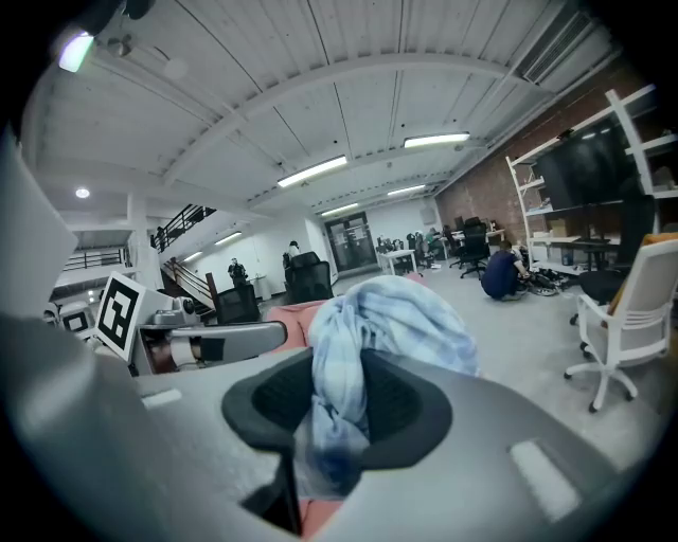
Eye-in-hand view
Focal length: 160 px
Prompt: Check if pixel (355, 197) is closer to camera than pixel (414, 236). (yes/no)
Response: No

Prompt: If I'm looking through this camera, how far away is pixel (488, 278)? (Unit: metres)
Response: 1.6 m

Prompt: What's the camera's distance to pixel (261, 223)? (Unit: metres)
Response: 4.6 m

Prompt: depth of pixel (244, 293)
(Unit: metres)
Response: 1.7 m

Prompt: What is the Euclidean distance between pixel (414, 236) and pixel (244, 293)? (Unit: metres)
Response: 3.8 m

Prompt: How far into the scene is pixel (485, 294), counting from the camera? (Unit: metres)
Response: 2.0 m

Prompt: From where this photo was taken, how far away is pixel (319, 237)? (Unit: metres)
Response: 5.0 m

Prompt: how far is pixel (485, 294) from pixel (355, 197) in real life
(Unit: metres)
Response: 4.2 m

